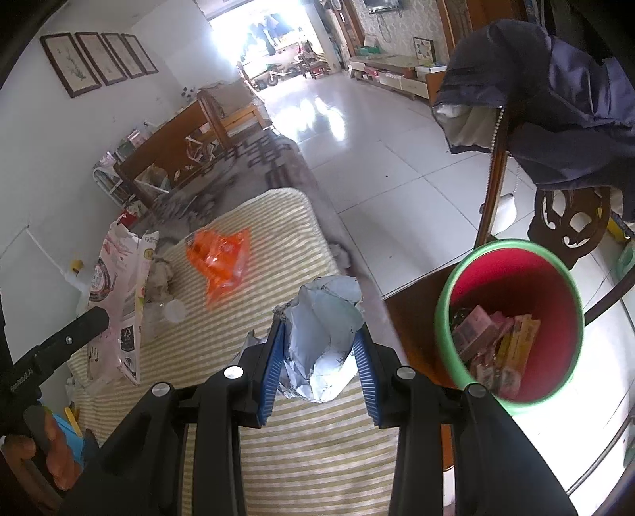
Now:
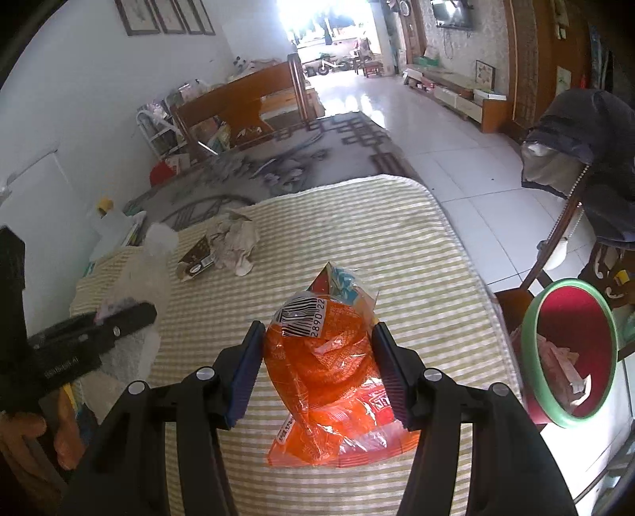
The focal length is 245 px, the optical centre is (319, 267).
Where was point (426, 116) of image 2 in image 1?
[374, 104]
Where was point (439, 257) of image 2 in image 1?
[302, 258]
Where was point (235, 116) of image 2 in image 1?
[168, 160]
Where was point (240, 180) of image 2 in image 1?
[172, 222]
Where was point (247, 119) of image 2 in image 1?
[179, 160]
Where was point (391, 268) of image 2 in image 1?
[261, 278]
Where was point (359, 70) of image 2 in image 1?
[307, 74]
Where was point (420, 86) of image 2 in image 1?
[365, 76]
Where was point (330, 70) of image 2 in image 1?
[279, 79]
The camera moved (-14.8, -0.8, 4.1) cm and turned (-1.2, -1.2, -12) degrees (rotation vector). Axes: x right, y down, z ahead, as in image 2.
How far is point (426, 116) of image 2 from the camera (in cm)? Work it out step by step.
Match in image 1: (374, 104)
Lens distortion: too large to triangulate
Depth by eye: about 205.8 cm
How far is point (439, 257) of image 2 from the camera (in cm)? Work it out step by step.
Match in image 1: (302, 258)
Lens distortion: too large to triangulate
Depth by eye: about 25.4 cm
